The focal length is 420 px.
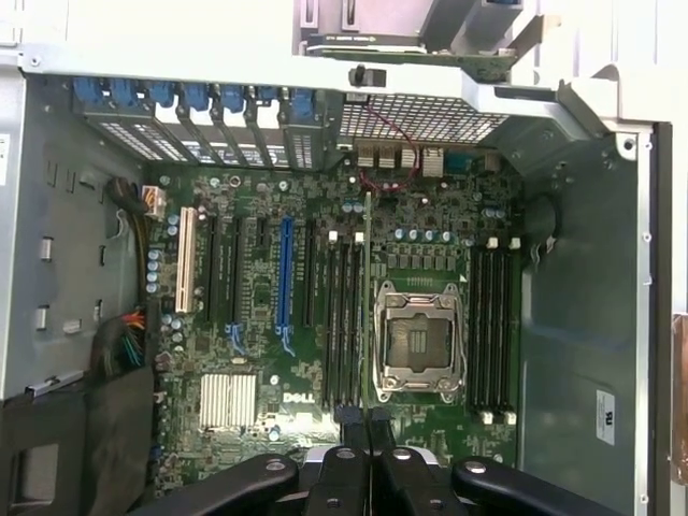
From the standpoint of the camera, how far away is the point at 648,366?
223 mm

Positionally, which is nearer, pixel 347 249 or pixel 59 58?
pixel 59 58

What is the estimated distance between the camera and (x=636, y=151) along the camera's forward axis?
0.23 meters

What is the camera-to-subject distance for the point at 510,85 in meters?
0.24

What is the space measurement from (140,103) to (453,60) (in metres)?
0.22

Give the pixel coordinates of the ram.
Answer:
(368, 302)

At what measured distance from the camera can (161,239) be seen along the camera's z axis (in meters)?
0.36

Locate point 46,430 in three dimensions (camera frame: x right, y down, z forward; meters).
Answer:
(-0.155, 0.088, 0.219)

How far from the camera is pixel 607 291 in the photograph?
0.842 feet

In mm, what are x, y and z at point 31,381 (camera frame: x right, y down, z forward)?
(-168, 64, 225)

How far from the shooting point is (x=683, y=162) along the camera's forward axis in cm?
22.8

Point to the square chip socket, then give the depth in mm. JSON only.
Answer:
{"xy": [419, 344], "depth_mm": 363}

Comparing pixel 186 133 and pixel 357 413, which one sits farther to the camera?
pixel 186 133

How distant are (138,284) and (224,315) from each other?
7.6 centimetres

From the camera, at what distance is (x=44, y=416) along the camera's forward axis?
0.716 feet

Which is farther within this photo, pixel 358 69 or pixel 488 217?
pixel 488 217

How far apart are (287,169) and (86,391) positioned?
0.22 m

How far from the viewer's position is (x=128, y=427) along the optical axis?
28.6 centimetres

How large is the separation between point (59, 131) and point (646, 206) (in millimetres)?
331
